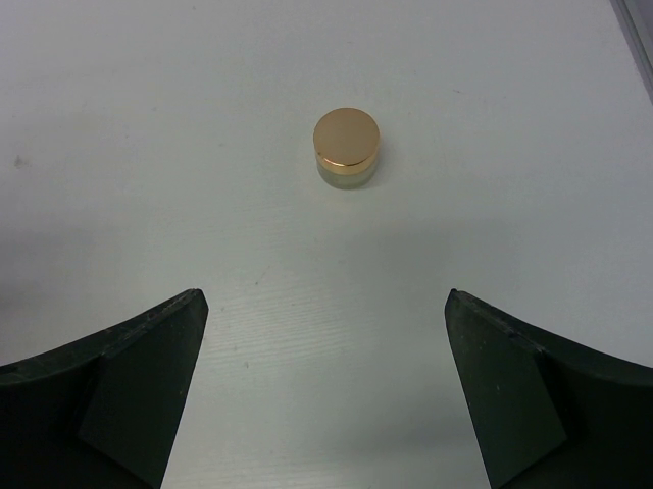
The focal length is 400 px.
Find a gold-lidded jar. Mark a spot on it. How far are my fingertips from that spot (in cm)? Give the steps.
Where the fingertips would meet: at (323, 299), depth: about 14.9 cm
Gold-lidded jar: at (347, 151), depth: about 32.4 cm
Forward = object depth - fingertip depth = 32.4 - 14.9 = 17.5 cm
Right of the fingertips: about 2.0 cm
Down from the fingertips: about -9.5 cm
Total distance = sqrt(forward^2 + right^2 + down^2) = sqrt(17.5^2 + 2.0^2 + (-9.5)^2) = 20.0 cm
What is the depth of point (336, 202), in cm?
36.1
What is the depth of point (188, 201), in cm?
36.9
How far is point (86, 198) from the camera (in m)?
0.38
